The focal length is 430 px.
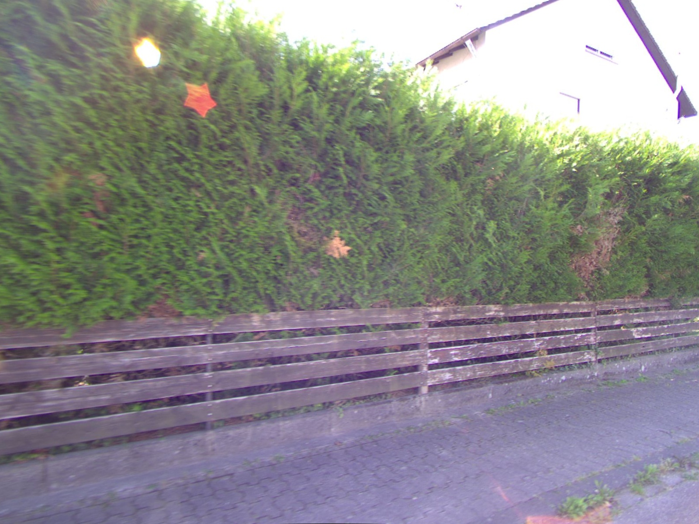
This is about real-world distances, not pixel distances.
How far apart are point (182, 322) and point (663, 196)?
6.17 metres

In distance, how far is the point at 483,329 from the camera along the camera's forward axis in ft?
15.5

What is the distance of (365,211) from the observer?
3.68 meters

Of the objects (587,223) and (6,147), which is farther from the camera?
(587,223)

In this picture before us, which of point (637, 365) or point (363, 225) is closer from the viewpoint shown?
point (363, 225)

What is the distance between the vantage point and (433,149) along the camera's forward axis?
12.6 ft

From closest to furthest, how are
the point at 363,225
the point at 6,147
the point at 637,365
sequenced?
the point at 6,147 → the point at 363,225 → the point at 637,365

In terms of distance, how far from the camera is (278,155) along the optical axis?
316 cm

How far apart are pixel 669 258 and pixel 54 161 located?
7414mm

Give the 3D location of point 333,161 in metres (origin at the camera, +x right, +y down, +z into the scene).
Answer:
(-0.13, -0.77, 3.43)

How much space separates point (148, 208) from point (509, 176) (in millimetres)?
3580

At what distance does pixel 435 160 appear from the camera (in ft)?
12.9

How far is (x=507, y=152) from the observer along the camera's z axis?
14.8ft

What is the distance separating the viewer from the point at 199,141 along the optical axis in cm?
289

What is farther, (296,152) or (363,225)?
(363,225)

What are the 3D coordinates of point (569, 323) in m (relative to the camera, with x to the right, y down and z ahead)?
(2.77, 0.75, 5.53)

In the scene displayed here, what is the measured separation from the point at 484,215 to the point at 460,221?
50 cm

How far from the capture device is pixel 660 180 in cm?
577

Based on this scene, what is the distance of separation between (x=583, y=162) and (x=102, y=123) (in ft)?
16.2

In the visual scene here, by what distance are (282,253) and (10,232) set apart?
1.70 m

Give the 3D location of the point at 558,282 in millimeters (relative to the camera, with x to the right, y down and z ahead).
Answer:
(2493, 239, 5241)

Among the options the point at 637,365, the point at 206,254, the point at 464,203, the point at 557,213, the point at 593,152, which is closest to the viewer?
the point at 206,254

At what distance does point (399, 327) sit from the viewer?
4325mm
